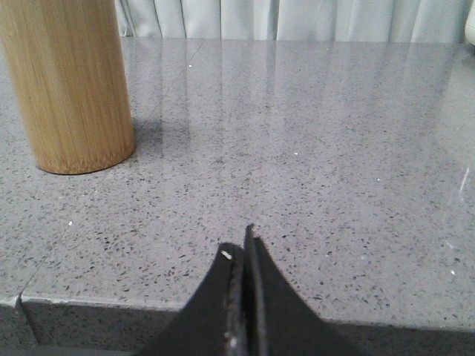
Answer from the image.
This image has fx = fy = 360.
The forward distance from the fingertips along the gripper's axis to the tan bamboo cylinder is 150 millimetres.
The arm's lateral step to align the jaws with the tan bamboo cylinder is 115 millimetres left.
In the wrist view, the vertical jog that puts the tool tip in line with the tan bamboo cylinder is 63 millimetres up.
